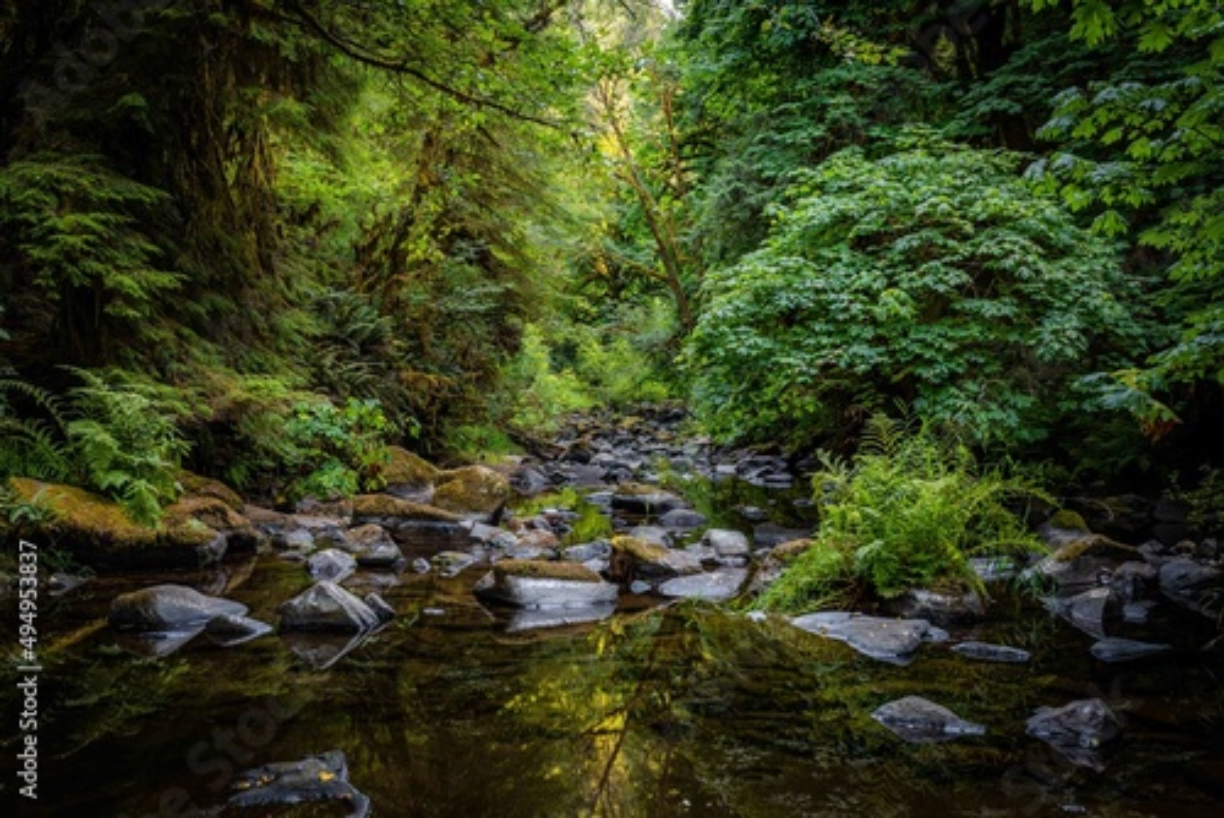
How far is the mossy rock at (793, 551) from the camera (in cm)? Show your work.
Opposite edges: (770, 561), (810, 538)
Real size ≈ 36.5 cm
Size in the image = √((810 − 770)² + (561 − 538)²) = 46 px
Focal length ≈ 730 px
Distance = focal length × real size ÷ size in the image = 730 × 36.5 ÷ 46 = 579.2 cm
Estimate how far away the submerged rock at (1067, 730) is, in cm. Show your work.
Opposite edges: (1025, 729), (1119, 729)
Real size ≈ 36.0 cm
Size in the image = 1119 − 1025 = 94 px
Distance = focal length × real size ÷ size in the image = 730 × 36.0 ÷ 94 = 279.6 cm
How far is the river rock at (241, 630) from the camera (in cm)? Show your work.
Opposite edges: (207, 637), (270, 624)
Real size ≈ 34.2 cm
Size in the image = √((270 − 207)² + (637 − 624)²) = 64 px
Distance = focal length × real size ÷ size in the image = 730 × 34.2 ÷ 64 = 390.1 cm
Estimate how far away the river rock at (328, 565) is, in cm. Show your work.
Opposite edges: (306, 565), (357, 565)
Real size ≈ 37.9 cm
Size in the image = 357 − 306 = 51 px
Distance = focal length × real size ÷ size in the image = 730 × 37.9 ÷ 51 = 542.5 cm
